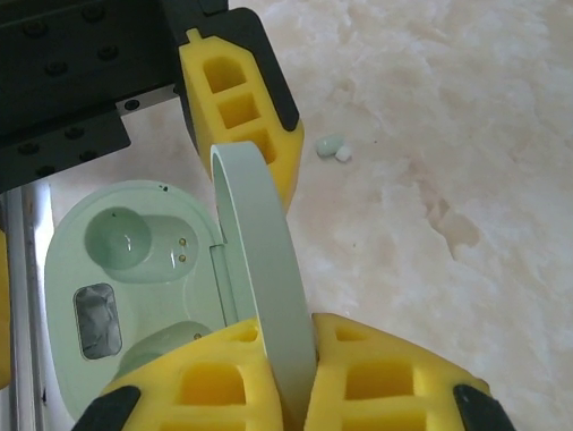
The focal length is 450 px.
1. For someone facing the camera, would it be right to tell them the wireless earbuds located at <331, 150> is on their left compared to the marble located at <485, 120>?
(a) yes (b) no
(b) no
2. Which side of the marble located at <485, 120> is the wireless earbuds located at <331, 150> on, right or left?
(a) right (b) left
(b) left
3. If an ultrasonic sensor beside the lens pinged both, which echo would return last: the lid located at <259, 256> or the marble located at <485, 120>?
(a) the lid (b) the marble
(b) the marble
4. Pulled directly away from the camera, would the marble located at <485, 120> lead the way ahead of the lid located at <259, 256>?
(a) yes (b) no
(a) yes
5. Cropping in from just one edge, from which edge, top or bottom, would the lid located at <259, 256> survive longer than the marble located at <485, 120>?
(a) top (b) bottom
(a) top
